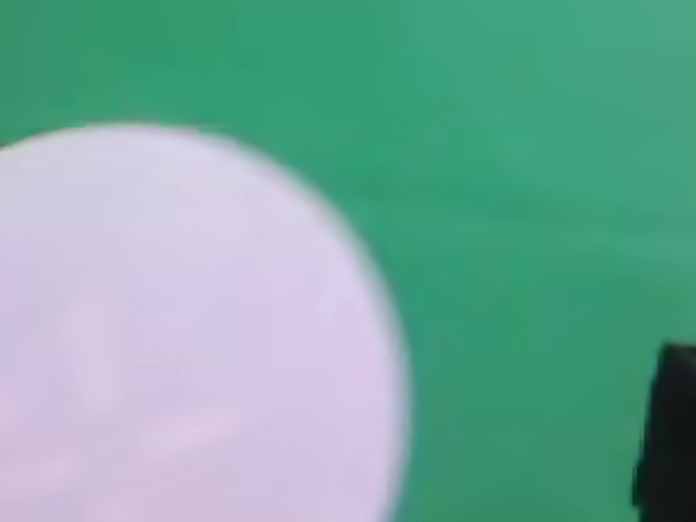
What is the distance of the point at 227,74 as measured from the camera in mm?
226

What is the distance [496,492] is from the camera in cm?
25.1

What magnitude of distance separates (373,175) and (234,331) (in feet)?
0.138

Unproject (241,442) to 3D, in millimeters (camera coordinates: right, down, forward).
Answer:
(-21, 35, 231)

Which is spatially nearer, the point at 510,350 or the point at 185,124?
the point at 185,124

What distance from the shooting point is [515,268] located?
0.803 feet

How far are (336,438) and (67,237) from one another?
67 mm

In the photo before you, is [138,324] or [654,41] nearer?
[138,324]

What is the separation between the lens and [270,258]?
22.6 cm

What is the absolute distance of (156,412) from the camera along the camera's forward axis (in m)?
0.225

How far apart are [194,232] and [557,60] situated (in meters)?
0.083

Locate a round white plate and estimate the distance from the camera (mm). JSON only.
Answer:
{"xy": [109, 426], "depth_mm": 222}

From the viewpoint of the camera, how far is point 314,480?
0.779 ft

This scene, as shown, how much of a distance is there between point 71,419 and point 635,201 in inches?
4.82

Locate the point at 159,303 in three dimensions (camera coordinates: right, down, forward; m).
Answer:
(-0.036, 0.008, 0.221)

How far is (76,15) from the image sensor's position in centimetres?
21.7

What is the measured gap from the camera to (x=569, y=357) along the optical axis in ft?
0.820
